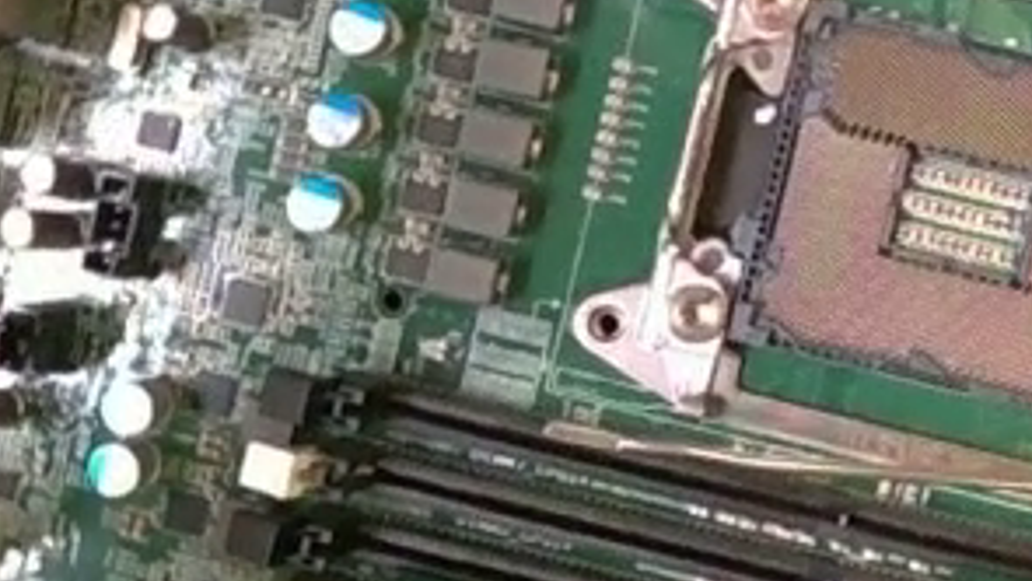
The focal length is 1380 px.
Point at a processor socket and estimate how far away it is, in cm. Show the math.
Position in the image: (953, 215)
Opposite edges: (923, 376), (1001, 49)
Apparent span = sqrt((1001 - 923)^2 + (376 - 49)^2) = 336 px
Real span: about 4.9 cm
Depth = focal length * real span / apparent span = 1380 * 4.9 / 336 = 20.1 cm
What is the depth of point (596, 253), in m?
0.206
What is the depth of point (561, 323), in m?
0.207
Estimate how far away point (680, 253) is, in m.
0.202
